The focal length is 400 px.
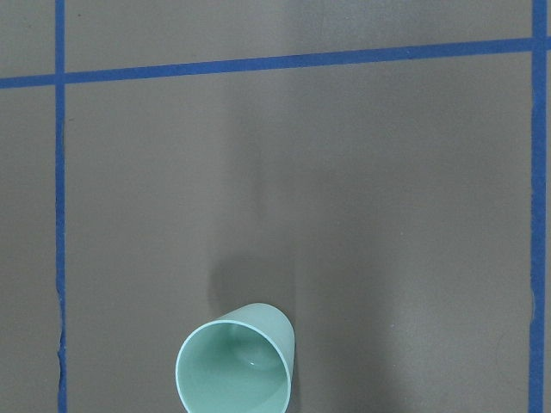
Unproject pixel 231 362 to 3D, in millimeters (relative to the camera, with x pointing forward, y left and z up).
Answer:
(327, 37, -130)

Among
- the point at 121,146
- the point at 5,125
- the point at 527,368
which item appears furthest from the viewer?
the point at 5,125

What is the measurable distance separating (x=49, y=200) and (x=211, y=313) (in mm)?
189

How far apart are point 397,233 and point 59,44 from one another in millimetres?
350

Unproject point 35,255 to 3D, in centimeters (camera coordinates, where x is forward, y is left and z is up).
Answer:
(37.9, 23.0, -4.9)

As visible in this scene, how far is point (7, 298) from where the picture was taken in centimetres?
38.6

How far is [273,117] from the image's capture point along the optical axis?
0.333 m

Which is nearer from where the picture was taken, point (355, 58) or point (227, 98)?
point (355, 58)

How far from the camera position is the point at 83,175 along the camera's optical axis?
368mm

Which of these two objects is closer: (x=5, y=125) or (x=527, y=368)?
(x=527, y=368)

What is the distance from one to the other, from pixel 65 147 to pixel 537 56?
403 millimetres

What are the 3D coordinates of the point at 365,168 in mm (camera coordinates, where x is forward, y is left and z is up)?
(318, -72, 30)

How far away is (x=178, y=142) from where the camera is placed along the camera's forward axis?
1.147 feet

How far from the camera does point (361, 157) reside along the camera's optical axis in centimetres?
31.9

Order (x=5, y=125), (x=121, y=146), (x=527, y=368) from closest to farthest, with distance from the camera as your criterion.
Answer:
1. (x=527, y=368)
2. (x=121, y=146)
3. (x=5, y=125)

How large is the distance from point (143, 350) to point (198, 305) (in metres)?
0.068

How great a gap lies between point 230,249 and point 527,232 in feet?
0.761

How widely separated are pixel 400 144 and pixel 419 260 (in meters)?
0.092

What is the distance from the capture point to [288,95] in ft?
1.082

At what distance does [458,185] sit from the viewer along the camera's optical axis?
305mm

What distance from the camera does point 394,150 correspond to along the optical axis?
1.029 feet

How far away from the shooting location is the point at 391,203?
31.5cm

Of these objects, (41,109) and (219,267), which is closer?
(219,267)
